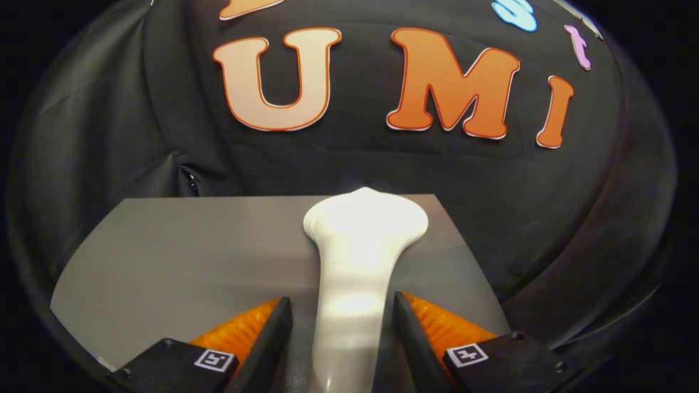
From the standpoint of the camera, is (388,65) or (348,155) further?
(348,155)

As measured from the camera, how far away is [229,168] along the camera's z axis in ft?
2.338

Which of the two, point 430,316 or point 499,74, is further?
point 499,74

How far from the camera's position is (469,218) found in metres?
0.682

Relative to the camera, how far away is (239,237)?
0.720 ft

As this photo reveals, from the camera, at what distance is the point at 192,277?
0.165m

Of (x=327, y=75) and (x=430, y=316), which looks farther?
(x=327, y=75)

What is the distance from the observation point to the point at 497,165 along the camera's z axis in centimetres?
58.8

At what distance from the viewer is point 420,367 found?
2.80 inches

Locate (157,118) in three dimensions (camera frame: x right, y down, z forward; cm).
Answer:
(-61.4, -30.2, 51.5)

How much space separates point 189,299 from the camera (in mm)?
143

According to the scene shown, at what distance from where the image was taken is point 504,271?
2.452 feet

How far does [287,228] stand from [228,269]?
8.0cm

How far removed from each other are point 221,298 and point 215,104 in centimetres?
64.1

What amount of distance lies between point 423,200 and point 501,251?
2.271ft

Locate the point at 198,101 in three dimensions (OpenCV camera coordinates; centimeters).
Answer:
(-45.3, -34.0, 54.1)

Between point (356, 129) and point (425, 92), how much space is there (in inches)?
8.08
